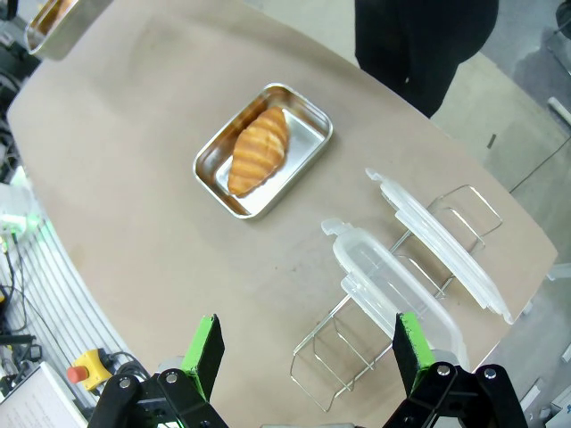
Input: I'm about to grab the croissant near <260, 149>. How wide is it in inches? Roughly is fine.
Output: Maybe 3 in.
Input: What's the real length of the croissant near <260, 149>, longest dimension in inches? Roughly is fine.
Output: Roughly 5 in at its longest.
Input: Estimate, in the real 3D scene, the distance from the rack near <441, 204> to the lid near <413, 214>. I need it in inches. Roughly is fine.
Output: Looks like 7 in.
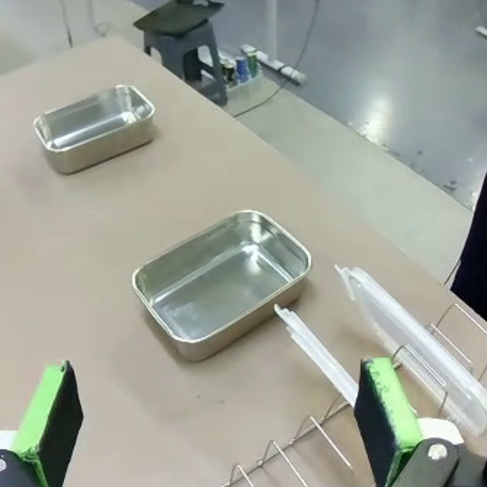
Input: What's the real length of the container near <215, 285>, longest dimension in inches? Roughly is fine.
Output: Roughly 7 in at its longest.
